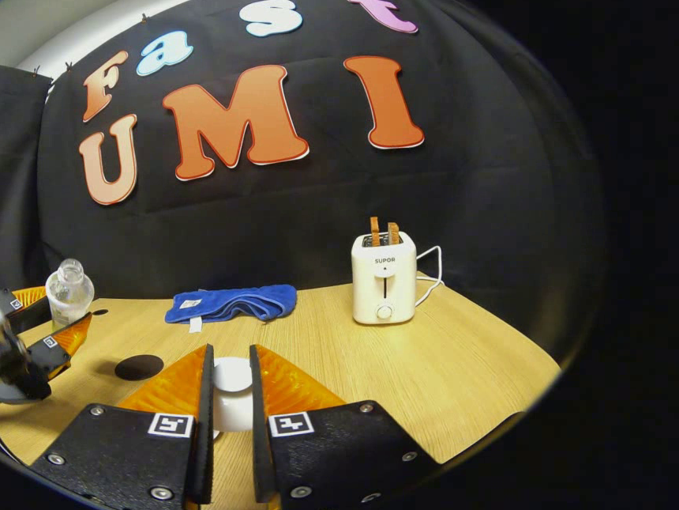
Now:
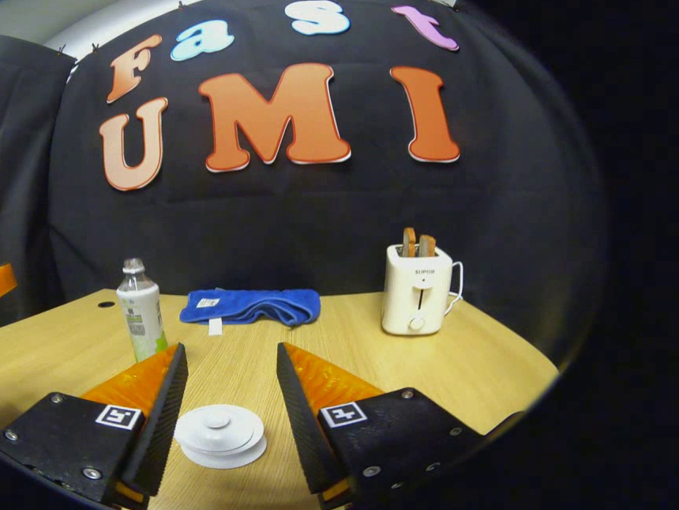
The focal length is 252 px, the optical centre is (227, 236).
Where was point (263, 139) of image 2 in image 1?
[224, 145]
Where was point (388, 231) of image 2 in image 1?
[358, 221]
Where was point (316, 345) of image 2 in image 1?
[287, 338]
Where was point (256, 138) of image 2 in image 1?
[219, 145]
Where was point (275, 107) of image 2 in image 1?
[234, 112]
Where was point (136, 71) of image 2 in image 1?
[106, 89]
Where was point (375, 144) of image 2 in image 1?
[334, 137]
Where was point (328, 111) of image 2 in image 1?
[283, 111]
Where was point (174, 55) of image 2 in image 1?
[139, 70]
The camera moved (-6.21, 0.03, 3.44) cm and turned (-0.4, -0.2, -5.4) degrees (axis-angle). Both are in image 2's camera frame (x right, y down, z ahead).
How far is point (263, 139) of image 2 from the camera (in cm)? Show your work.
In image 1: (224, 145)
Lens distortion: too large to triangulate
Estimated depth ~ 53.4 cm
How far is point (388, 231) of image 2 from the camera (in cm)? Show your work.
In image 1: (358, 221)
Lens distortion: too large to triangulate
Estimated depth ~ 46.8 cm
